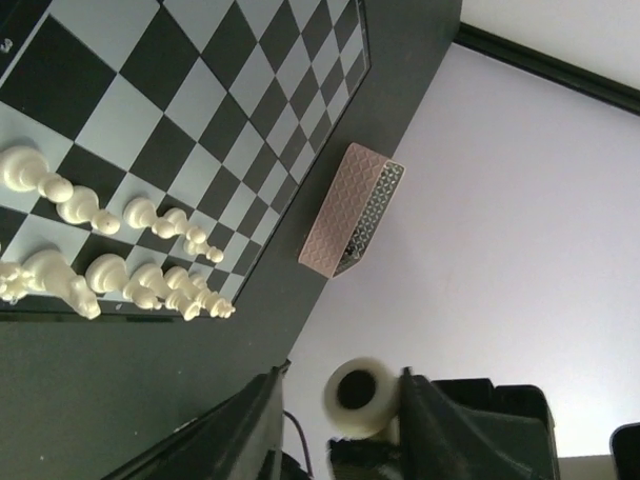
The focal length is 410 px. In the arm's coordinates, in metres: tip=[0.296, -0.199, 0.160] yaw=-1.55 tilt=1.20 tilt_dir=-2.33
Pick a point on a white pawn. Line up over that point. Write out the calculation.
White pawn: at (24, 168)
Spot straight below the gripper: (341, 393)
Error right in the picture ≈ 0.011 m (measured parallel to the ground, though from here the point appears left of the landing spot)
Error up in the picture ≈ -0.012 m (measured parallel to the ground, though from here the point appears above the landing spot)
Picture right, in the arm's axes = (cos(yaw), sin(yaw)) = (cos(-1.55), sin(-1.55)) = (0.021, -1.000)
Picture up, in the arm's axes = (-sin(yaw), cos(yaw)) = (1.000, 0.021)
Move = error right × picture right + error up × picture up = 0.011 × (0.021, -1.000) + (-0.012) × (1.000, 0.021) = (-0.012, -0.011) m
Goal = tip + move = (0.296, -0.199) + (-0.012, -0.011) = (0.284, -0.210) m
Distance to move = √((-0.012)² + (-0.011)²) = 0.016 m
Lined up already (within 0.02 m)? 0.016 < 0.02, so yes
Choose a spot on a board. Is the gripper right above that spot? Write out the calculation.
Board: at (200, 105)
Spot straight below the gripper: (341, 393)
Error right in the picture ≈ 0.090 m (measured parallel to the ground, though from here the point appears left of the landing spot)
Error up in the picture ≈ -0.060 m (measured parallel to the ground, though from here the point appears above the landing spot)
Picture right, in the arm's axes = (cos(yaw), sin(yaw)) = (cos(-1.55), sin(-1.55)) = (0.021, -1.000)
Picture up, in the arm's axes = (-sin(yaw), cos(yaw)) = (1.000, 0.021)
Move = error right × picture right + error up × picture up = 0.090 × (0.021, -1.000) + (-0.060) × (1.000, 0.021) = (-0.058, -0.091) m
Goal = tip + move = (0.296, -0.199) + (-0.058, -0.091) = (0.238, -0.290) m
Distance to move = √((-0.058)² + (-0.091)²) = 0.108 m
Lined up (within 0.02 m)? 0.108 ≥ 0.02, so no
